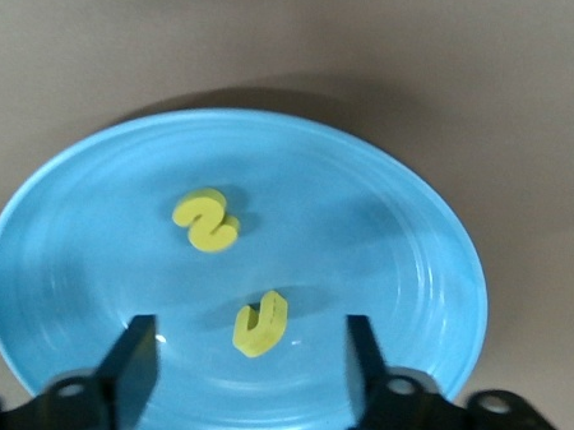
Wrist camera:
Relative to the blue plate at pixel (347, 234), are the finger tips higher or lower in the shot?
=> Lower.
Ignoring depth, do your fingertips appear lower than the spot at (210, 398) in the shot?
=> No.
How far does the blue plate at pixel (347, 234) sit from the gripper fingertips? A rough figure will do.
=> Around 56 mm.
